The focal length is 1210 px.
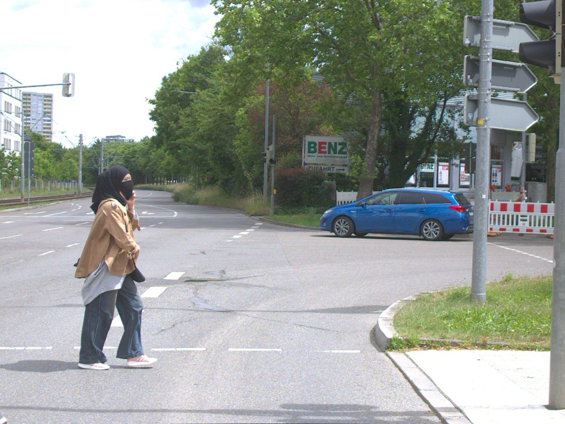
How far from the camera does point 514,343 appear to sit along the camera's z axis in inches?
438

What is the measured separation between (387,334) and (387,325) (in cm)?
78

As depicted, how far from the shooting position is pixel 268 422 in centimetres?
809

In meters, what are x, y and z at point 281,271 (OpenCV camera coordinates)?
(-0.02, 1.02, 20.89)

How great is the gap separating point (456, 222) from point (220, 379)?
974 inches

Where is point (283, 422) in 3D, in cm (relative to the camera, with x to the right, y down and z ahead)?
(0, 137, 790)

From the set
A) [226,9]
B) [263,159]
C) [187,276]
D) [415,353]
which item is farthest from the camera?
[263,159]

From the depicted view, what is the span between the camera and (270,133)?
193ft

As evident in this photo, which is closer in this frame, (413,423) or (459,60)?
(413,423)

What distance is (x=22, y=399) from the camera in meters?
8.68

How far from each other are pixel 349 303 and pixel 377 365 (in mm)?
5086

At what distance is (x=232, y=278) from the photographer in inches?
761

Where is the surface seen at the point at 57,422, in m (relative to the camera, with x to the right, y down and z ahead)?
(-1.47, 1.36, 7.86)

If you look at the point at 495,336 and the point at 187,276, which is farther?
the point at 187,276

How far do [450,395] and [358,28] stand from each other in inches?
1468

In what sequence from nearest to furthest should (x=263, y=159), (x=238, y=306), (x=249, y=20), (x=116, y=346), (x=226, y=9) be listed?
(x=116, y=346) < (x=238, y=306) < (x=249, y=20) < (x=226, y=9) < (x=263, y=159)

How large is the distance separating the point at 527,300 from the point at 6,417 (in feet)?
30.0

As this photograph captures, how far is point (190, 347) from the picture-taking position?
11352 millimetres

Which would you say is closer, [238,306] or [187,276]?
[238,306]

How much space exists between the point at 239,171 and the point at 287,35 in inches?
1293

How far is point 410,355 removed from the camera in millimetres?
10883

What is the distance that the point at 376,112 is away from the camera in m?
52.6

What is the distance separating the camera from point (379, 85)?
4650 cm
